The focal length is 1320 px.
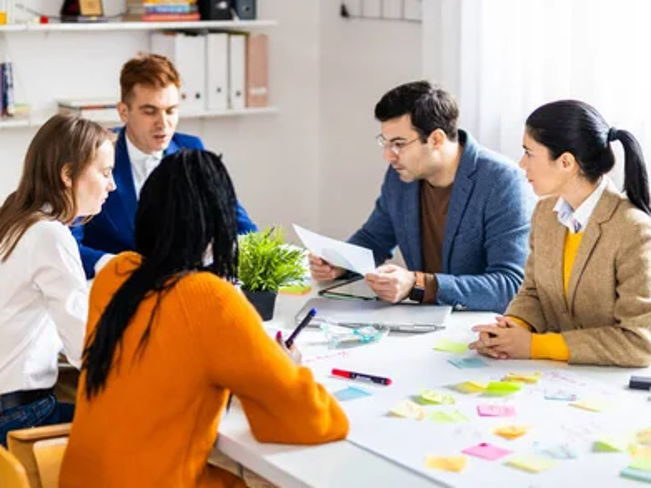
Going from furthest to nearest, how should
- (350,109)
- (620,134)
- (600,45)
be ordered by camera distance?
1. (350,109)
2. (600,45)
3. (620,134)

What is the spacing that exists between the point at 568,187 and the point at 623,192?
0.13m

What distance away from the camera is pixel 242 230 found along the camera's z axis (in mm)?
3997

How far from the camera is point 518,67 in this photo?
472cm

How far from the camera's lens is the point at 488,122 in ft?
15.9

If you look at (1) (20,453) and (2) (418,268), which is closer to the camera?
(1) (20,453)

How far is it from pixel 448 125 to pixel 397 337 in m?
0.74

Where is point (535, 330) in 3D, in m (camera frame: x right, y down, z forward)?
(0.48, 0.20, 3.01)

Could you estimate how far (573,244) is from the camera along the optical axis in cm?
298

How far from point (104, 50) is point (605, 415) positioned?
3439mm

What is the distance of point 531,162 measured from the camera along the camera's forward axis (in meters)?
2.98

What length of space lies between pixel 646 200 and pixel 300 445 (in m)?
1.06

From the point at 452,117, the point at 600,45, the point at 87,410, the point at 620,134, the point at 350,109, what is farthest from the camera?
the point at 350,109

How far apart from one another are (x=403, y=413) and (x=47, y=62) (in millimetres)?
3237

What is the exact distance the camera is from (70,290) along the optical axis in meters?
2.77

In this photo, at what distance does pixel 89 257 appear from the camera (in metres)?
3.60

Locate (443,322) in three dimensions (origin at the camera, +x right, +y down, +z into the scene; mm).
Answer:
(277, 183, 3097)

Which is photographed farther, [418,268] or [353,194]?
[353,194]

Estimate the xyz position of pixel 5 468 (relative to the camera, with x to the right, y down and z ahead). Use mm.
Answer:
(-534, 375, 2199)

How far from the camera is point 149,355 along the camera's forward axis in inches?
87.3

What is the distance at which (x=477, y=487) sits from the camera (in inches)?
83.3

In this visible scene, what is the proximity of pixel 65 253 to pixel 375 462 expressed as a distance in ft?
2.98
